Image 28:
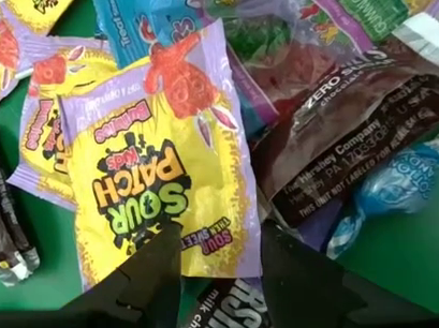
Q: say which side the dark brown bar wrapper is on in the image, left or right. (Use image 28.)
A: right
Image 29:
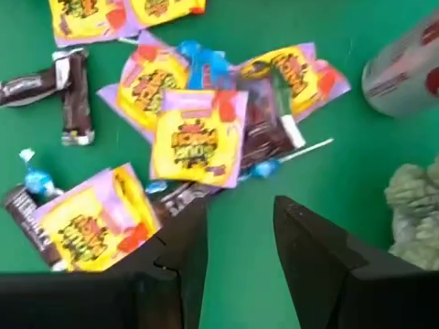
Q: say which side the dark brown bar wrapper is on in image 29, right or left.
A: left
